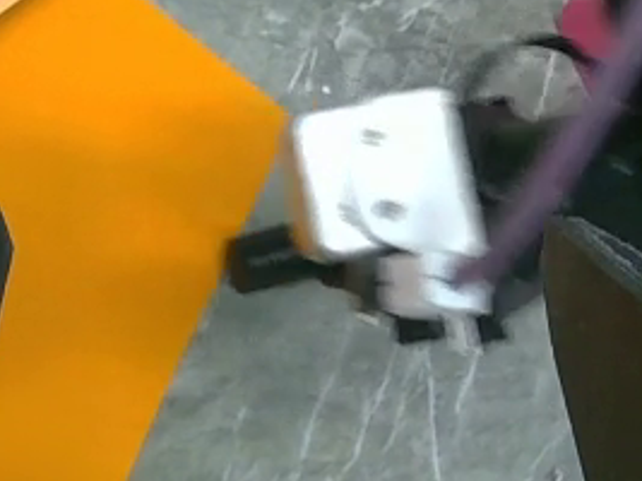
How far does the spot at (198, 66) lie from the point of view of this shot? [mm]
416 millimetres

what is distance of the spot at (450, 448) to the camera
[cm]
48.1 centimetres

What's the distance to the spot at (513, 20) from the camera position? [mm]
562 millimetres

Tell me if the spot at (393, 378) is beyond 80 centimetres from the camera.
no

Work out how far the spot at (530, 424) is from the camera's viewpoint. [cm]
52.0 centimetres

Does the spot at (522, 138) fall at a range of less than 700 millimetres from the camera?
yes

